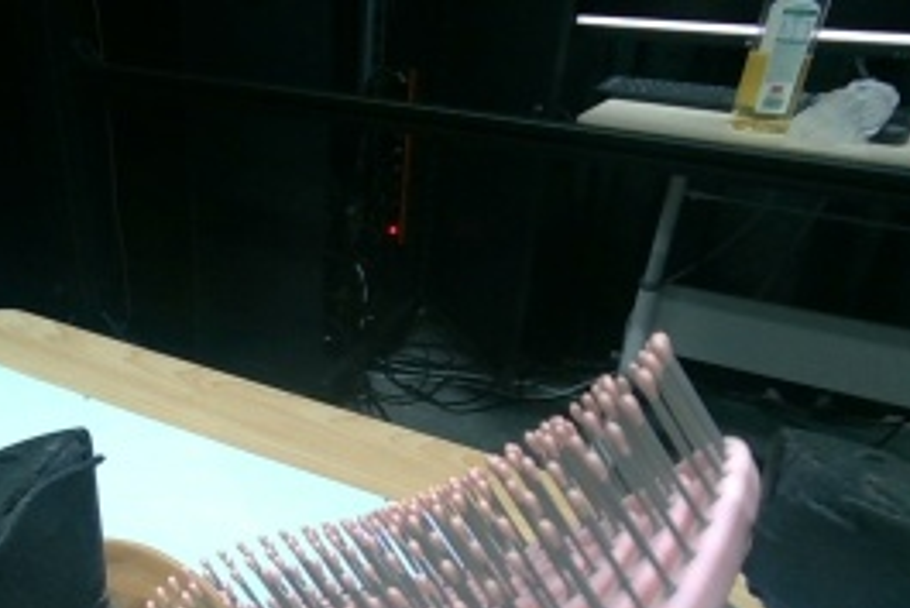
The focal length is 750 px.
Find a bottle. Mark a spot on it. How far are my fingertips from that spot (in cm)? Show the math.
Where the fingertips would meet: pixel (421, 455), depth ~ 11.2 cm
Bottle: pixel (774, 66), depth ~ 98.3 cm
Forward = object depth - fingertip depth = 98.3 - 11.2 = 87.1 cm
Right of the fingertips ~ 53.8 cm
Down from the fingertips ~ -46.4 cm
Straight-line distance = sqrt(forward**2 + right**2 + down**2) = sqrt(87.1**2 + 53.8**2 + (-46.4)**2) = 112.4 cm
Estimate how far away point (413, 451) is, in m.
0.444
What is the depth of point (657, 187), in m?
1.489
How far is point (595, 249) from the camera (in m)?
1.581
